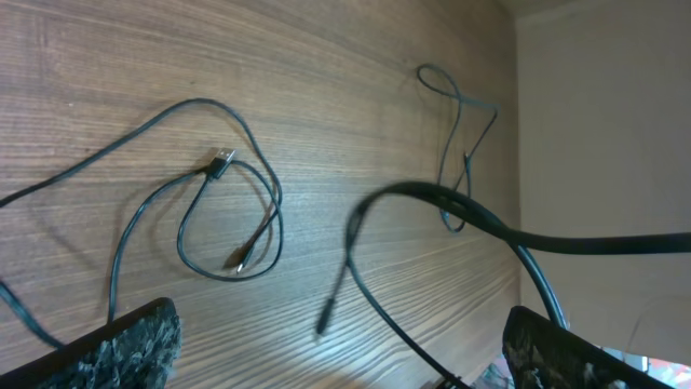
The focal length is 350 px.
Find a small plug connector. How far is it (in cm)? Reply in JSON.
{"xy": [221, 161], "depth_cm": 29.6}
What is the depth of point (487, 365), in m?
0.727
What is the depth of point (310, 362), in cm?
37.1
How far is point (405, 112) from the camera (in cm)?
50.5
